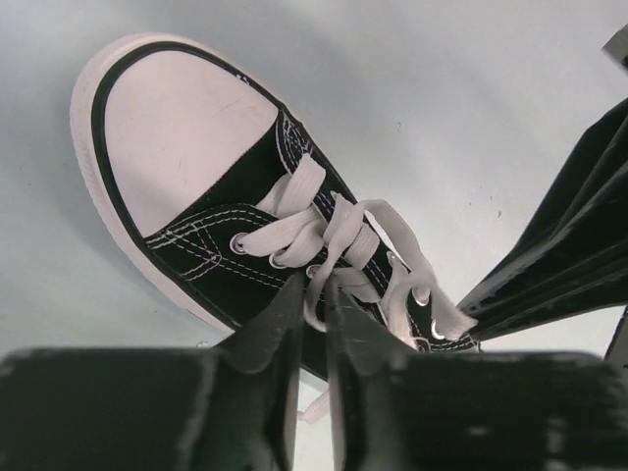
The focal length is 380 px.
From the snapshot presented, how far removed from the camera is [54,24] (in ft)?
0.48

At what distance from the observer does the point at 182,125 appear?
128 mm

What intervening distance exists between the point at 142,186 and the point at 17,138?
6.0 cm

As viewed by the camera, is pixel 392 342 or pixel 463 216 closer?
pixel 392 342

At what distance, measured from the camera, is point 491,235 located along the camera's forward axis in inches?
10.14

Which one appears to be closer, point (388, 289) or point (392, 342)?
point (392, 342)

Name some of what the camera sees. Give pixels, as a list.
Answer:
- laces (343,231)

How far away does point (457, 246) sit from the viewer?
0.24 m

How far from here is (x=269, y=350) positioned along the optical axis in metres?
0.08

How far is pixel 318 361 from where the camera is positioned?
6.63 inches

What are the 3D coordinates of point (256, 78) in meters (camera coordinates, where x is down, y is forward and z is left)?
(-0.076, 0.181, 0.029)

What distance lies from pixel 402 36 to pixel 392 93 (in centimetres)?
3.3

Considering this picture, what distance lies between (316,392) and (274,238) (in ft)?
0.36

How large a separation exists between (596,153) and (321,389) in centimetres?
16.5

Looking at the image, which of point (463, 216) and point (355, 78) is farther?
point (463, 216)

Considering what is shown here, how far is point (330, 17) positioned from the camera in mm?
194

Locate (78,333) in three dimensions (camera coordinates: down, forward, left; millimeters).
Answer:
(39, 157, 99)

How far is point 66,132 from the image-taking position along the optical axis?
0.491 feet
